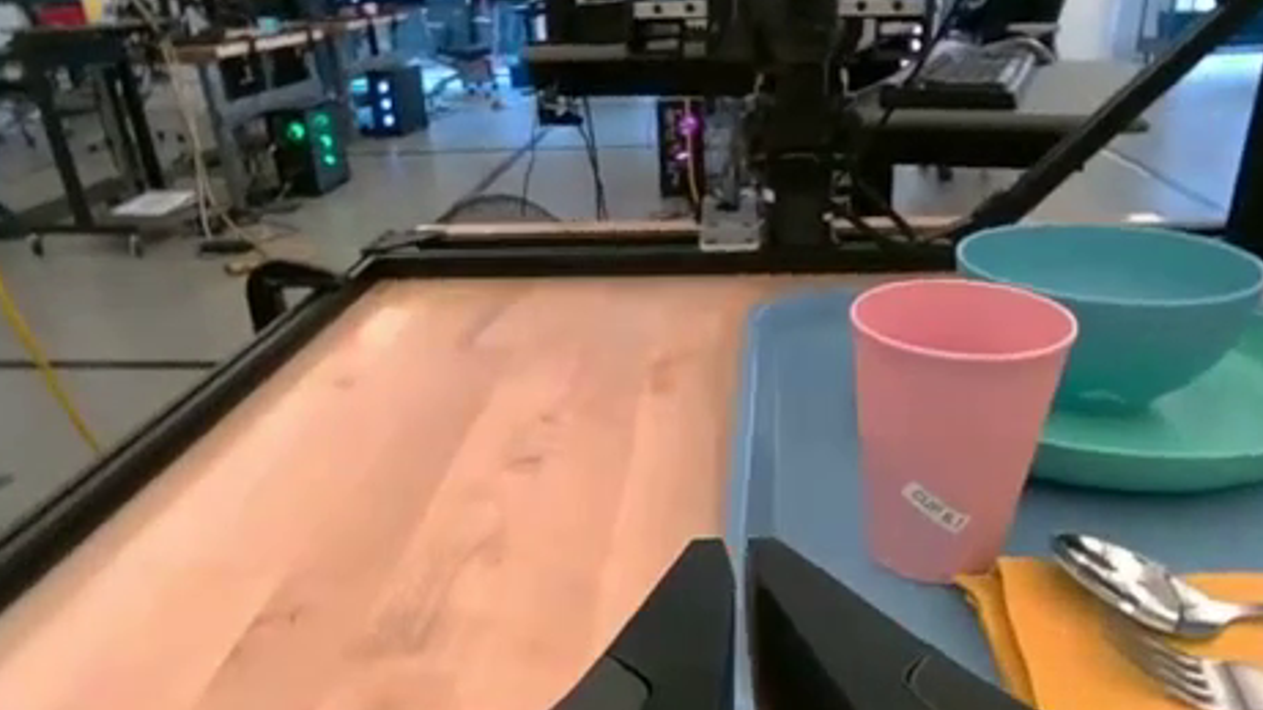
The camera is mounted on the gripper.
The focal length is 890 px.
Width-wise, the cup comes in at 0.066 m.
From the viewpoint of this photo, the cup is 0.325 m away.
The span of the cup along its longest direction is 0.120 m.
